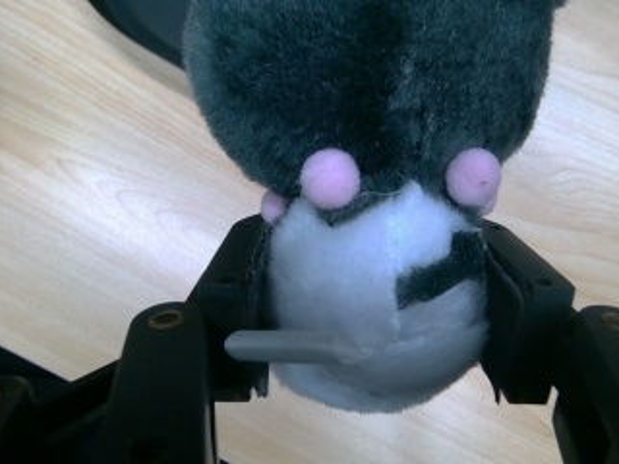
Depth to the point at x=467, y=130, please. 6.6 centimeters.
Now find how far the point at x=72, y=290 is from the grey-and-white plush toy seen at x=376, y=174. 29.8 centimeters.
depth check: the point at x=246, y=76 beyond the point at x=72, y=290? No.
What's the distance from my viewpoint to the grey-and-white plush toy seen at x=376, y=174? 6.7 centimeters.
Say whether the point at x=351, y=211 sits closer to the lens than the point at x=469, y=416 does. Yes.
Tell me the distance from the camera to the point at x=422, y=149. 6.6 centimeters.
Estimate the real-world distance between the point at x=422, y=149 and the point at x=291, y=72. 2.4 centimeters.
